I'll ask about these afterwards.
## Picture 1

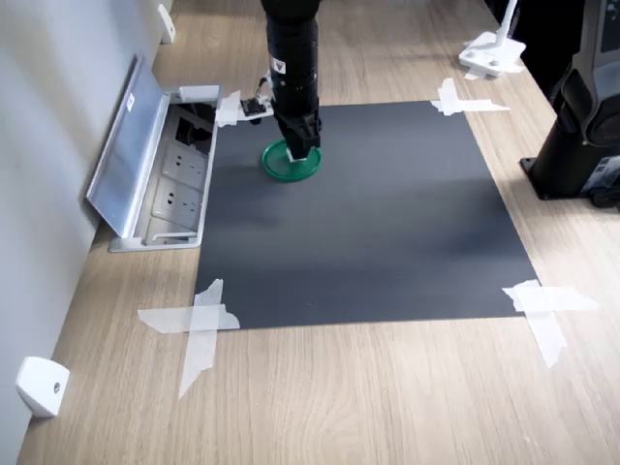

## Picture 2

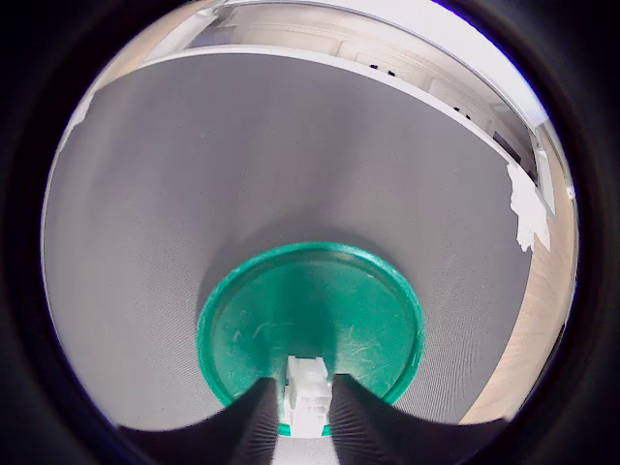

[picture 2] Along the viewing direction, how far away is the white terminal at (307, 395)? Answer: I'd estimate 6.2 centimeters.
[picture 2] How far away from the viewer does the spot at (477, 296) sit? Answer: 10.1 centimeters, roughly.
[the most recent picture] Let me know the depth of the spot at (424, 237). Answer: Somewhere near 9.7 centimeters.
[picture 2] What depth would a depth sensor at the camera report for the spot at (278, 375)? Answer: Depth: 8.9 centimeters.
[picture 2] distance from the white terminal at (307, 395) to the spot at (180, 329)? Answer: They're about 5.5 centimeters apart.
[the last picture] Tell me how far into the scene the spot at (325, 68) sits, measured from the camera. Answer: It's 9.1 centimeters away.
